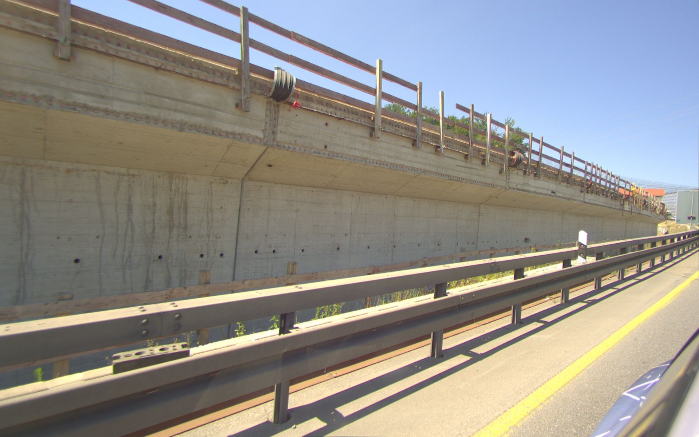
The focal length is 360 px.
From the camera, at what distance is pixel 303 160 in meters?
7.56

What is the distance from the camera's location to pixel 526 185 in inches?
570

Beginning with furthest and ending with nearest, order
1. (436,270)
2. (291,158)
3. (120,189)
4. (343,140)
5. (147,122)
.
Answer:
(436,270)
(343,140)
(291,158)
(120,189)
(147,122)

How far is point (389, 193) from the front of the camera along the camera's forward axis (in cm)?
1054

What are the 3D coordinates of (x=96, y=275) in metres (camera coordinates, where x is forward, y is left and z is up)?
(5.90, 4.05, -0.96)

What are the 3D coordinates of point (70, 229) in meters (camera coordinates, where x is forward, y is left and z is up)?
(5.68, 4.31, -0.22)

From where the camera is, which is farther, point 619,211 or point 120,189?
point 619,211

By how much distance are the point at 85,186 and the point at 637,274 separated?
42.2 ft

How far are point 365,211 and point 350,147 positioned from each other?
2358 mm

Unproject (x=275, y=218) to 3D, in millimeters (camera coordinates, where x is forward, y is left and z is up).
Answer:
(8070, 1552, -90)

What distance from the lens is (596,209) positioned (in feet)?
78.0

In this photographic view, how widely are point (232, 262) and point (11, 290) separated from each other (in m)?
3.32

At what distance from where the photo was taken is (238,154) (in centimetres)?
674

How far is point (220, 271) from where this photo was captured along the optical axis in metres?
7.27

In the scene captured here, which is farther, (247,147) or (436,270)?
(436,270)

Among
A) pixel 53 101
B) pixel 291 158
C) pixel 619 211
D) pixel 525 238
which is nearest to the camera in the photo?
pixel 53 101

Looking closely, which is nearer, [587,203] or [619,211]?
[587,203]

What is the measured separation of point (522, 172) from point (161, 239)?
42.7ft

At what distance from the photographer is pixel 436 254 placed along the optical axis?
12.2 meters

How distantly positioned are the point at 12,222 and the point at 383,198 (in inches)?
310

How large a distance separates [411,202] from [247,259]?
5.62m

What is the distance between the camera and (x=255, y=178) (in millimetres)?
7647

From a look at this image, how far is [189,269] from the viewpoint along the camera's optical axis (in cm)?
686
